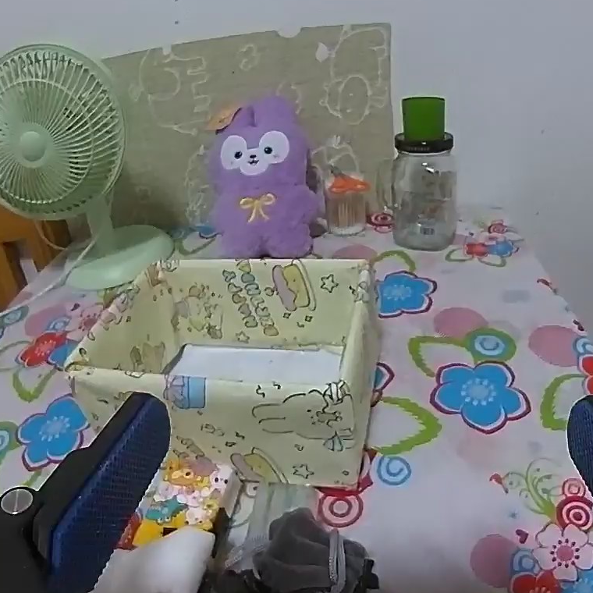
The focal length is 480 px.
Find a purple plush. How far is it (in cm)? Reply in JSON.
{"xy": [263, 179], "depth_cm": 57.6}
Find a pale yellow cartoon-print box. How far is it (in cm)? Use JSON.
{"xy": [232, 390], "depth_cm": 25.3}
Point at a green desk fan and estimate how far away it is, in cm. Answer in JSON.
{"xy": [48, 148], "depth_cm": 42.9}
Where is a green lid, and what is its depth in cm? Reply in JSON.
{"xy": [424, 118], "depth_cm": 53.5}
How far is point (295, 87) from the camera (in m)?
0.635
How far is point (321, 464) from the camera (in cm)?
27.8
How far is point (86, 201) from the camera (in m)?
0.503
